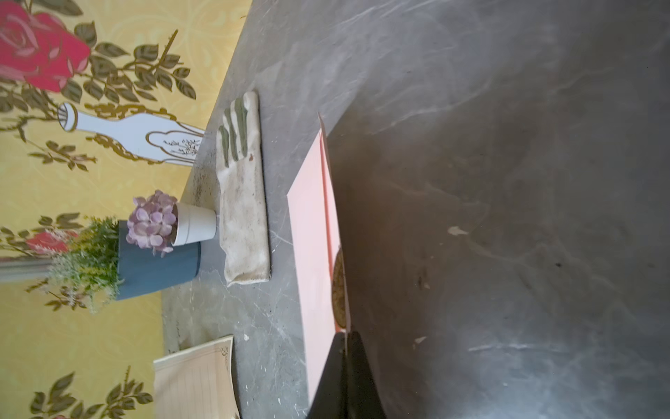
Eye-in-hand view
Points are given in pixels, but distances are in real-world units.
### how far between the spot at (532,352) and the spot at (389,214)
Roughly 100 mm.

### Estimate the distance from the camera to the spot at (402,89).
Roughly 167 mm.

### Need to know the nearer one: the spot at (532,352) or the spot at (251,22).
The spot at (532,352).

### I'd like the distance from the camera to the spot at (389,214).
Roughly 169 mm.

